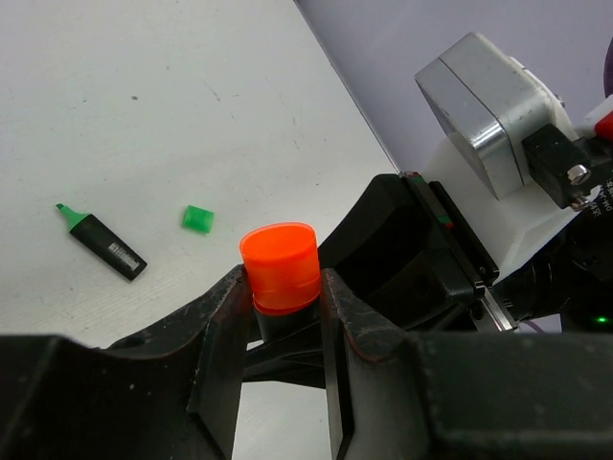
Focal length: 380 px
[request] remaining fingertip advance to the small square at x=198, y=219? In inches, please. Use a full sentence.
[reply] Projected onto the approach axis, the distance from the fingertips to the small square at x=198, y=219 comes to 7.8 in.
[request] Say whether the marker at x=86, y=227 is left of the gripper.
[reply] Yes.
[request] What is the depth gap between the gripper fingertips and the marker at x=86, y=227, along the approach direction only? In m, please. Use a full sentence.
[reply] In the gripper's forward direction, the gap from the tips to the marker at x=86, y=227 measures 0.146 m.
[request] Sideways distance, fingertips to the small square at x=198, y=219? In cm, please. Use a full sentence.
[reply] The lateral move that lines the hand up with the small square at x=198, y=219 is 11.0 cm left.
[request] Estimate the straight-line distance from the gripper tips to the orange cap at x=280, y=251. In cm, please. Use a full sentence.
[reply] Distance from the claw tips to the orange cap at x=280, y=251 is estimated at 2.4 cm.
